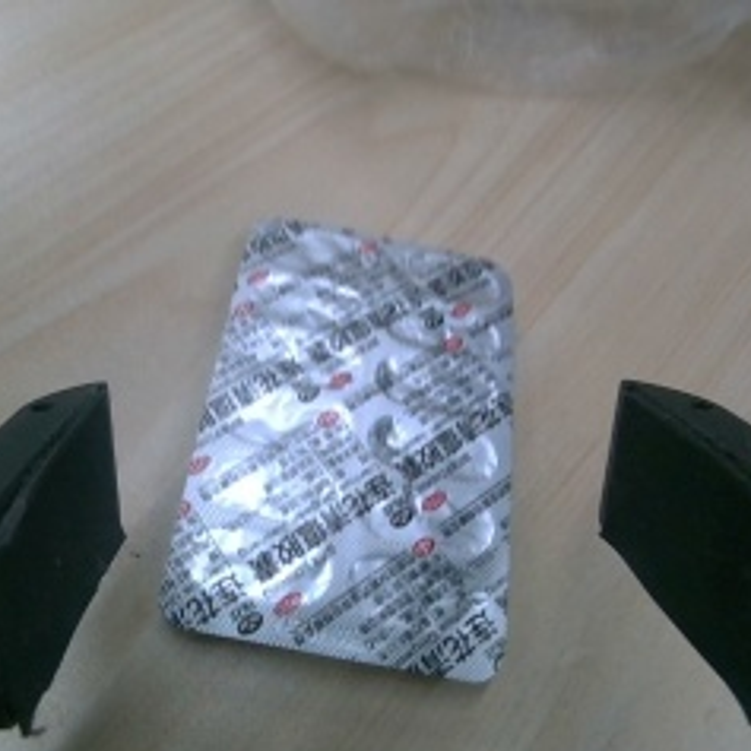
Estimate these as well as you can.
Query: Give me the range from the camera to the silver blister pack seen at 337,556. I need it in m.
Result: Looks like 0.118 meters.
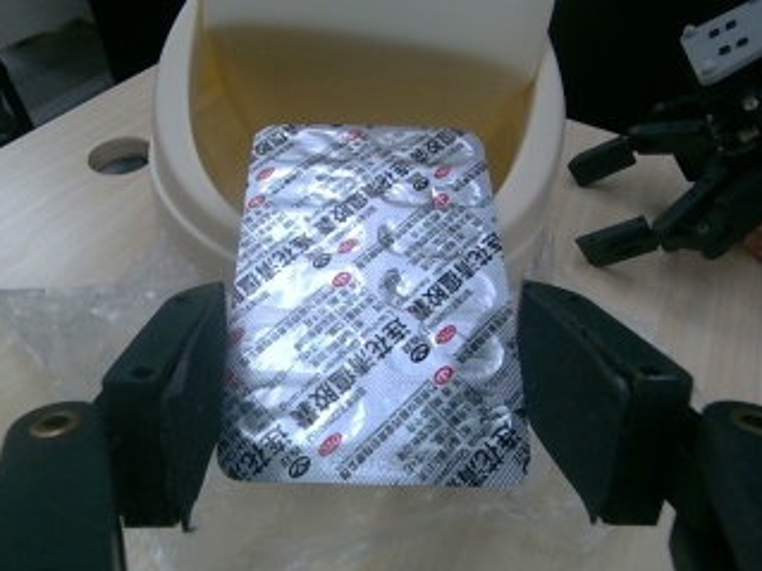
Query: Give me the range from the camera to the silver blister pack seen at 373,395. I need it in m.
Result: Looks like 0.093 meters.
